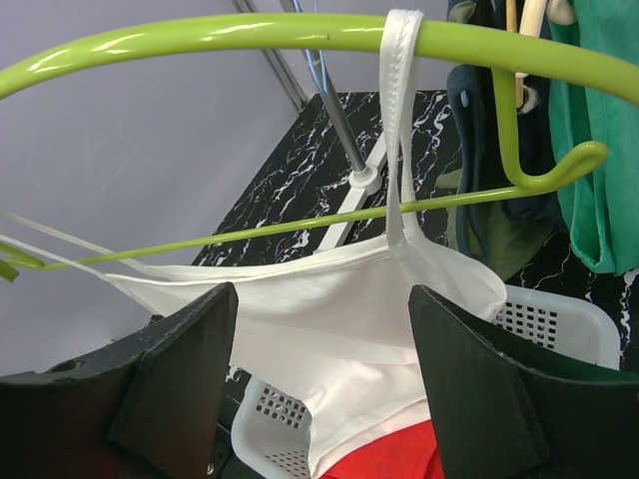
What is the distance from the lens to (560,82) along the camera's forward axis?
0.834 feet

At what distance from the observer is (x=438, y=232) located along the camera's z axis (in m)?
0.607

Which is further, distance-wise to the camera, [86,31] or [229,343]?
[86,31]

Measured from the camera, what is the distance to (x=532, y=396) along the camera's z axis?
6.1 centimetres

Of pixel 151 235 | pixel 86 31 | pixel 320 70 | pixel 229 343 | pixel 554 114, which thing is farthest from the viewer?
pixel 151 235

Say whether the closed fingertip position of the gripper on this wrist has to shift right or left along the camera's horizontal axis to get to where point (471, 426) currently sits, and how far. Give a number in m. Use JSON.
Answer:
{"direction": "right", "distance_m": 0.034}

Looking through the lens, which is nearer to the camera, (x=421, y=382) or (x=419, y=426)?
(x=419, y=426)

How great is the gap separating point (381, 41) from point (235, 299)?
103 mm

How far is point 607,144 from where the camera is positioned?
0.273 m

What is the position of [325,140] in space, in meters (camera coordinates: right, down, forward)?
(0.005, -0.230, 0.868)

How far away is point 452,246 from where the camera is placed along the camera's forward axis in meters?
0.488

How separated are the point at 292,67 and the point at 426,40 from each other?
0.956m

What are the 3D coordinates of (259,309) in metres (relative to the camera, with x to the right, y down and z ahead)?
(-0.043, 0.045, 0.264)

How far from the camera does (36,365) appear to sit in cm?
69.8

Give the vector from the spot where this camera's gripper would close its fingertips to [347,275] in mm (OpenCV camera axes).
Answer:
(15, -1, 71)

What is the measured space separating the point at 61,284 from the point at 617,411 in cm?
83.1

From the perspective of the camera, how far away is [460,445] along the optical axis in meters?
0.093

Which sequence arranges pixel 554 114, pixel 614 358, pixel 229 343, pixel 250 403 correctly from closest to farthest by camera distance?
1. pixel 229 343
2. pixel 554 114
3. pixel 614 358
4. pixel 250 403

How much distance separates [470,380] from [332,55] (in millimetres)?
900

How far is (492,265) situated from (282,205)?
0.440 metres

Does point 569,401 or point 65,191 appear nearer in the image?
point 569,401

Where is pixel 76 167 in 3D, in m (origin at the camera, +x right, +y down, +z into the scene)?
(-0.434, -0.135, 0.679)

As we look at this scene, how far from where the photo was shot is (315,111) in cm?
95.8

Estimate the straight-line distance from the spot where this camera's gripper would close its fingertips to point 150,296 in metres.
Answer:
0.186

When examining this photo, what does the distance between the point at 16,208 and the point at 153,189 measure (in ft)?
0.758

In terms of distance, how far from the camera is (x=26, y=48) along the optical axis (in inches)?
23.37

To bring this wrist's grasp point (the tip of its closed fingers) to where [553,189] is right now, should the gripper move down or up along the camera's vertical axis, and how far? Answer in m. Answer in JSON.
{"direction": "up", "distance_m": 0.039}
